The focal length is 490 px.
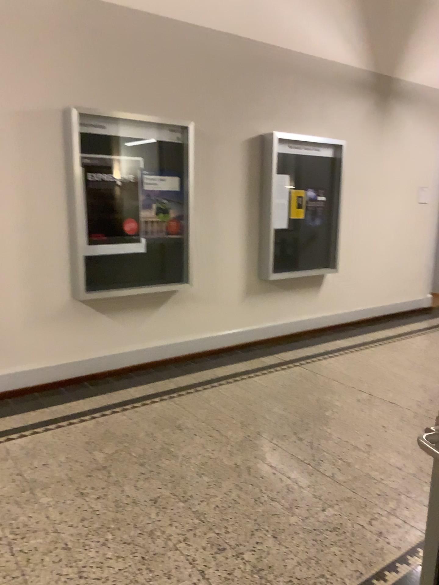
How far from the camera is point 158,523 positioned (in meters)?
2.32

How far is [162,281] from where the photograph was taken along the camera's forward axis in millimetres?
4398

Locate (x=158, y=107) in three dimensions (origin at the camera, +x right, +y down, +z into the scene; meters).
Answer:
(-0.53, -1.55, 4.22)

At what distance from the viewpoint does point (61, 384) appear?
405 centimetres

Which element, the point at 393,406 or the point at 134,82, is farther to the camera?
the point at 134,82

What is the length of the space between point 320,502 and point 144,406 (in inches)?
62.0

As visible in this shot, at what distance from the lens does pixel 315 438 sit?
316cm

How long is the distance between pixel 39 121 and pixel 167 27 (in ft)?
4.68

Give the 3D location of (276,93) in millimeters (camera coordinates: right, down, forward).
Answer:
(591, -1958, 4957)

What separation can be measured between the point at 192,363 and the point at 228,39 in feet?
10.0

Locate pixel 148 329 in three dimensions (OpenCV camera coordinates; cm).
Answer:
(-64, 40, 448)

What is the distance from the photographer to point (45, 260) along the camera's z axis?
385 centimetres

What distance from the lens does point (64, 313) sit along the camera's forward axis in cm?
400

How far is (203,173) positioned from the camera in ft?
15.1

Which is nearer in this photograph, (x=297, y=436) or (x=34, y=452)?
(x=34, y=452)

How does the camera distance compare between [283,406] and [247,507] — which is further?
[283,406]

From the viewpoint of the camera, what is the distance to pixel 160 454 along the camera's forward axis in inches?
116

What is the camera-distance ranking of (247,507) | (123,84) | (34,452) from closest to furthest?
1. (247,507)
2. (34,452)
3. (123,84)

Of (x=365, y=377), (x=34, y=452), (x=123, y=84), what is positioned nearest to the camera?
(x=34, y=452)

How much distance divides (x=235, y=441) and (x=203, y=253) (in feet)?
6.83

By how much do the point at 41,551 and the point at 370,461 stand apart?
6.05 ft

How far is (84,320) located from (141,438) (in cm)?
136

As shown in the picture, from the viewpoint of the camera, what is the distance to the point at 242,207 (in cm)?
495
